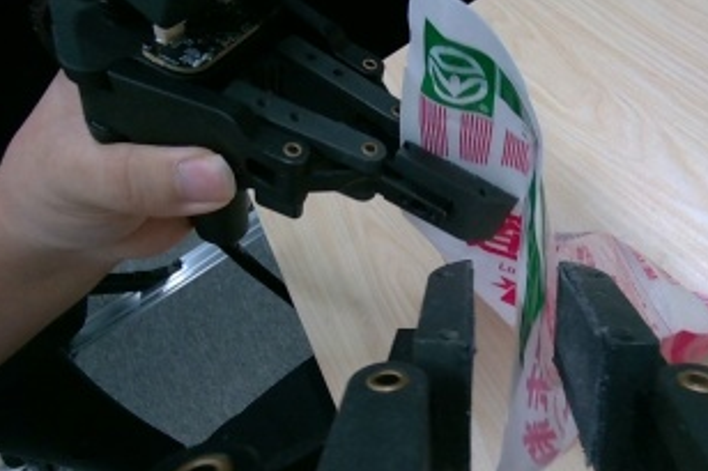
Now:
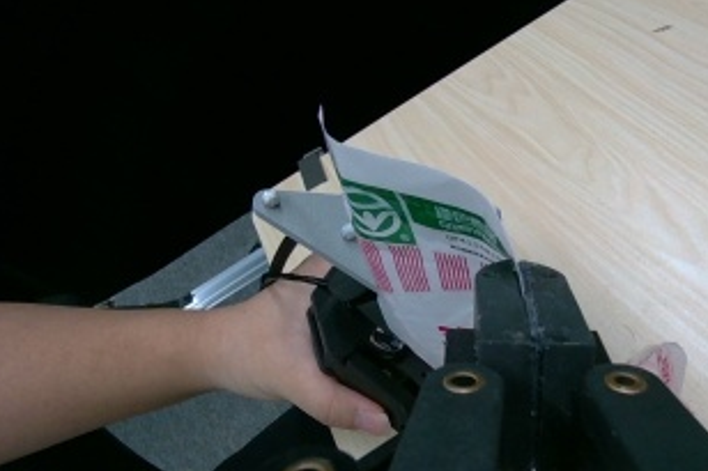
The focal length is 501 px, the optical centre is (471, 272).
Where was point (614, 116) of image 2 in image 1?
[626, 59]
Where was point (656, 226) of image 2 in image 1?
[671, 174]
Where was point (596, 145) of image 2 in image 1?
[606, 91]
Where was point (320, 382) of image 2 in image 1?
moved
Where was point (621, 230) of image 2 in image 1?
[634, 180]
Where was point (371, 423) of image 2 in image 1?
hidden
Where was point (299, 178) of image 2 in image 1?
hidden
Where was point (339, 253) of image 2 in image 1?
moved
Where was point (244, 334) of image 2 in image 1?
moved
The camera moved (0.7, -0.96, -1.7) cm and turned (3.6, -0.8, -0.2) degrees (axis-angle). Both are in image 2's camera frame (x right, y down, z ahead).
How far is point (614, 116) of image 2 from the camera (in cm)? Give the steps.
Match in image 1: (626, 59)
Lens distortion: small
Without the rotation = (626, 59) rotated by (-3.6, 0.8, 0.2) degrees = (631, 95)
Shift in y = 95 - 116 = -21 px
Pixels from centre = 95 - 272 = -177 px
Depth = (focal length × move down - pixels from centre × move ahead) / shift = (501 × (-0.96) - (-177) × (-1.7)) / (-21) = (-480.96 - 300.9) / (-21) = -781.86 / (-21) = 37.2 cm
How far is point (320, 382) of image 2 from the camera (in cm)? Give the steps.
Match in image 1: it moved, so can't triangulate
Depth ≈ 24.2 cm
